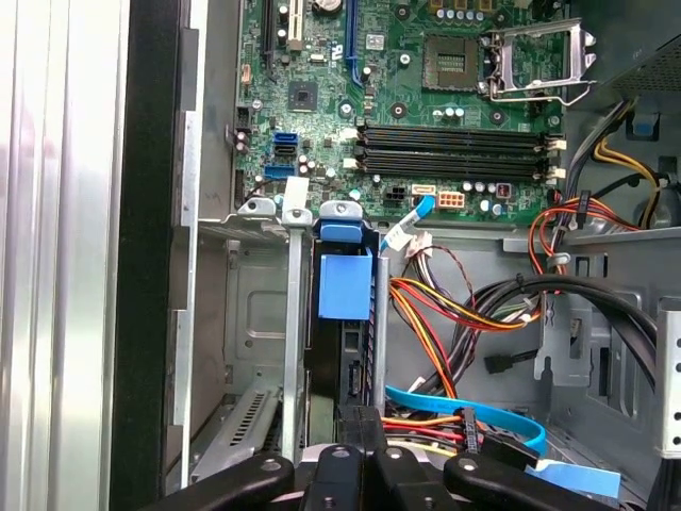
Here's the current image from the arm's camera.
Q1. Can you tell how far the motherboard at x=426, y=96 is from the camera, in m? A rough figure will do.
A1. 0.31 metres

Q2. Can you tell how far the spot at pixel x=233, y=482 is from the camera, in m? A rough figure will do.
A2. 0.10 metres

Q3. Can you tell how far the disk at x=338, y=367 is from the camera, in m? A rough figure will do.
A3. 0.18 metres

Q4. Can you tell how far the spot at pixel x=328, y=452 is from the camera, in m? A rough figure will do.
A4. 0.12 metres

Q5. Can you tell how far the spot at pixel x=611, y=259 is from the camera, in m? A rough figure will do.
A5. 0.26 metres

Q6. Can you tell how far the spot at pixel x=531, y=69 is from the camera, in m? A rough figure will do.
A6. 0.32 metres

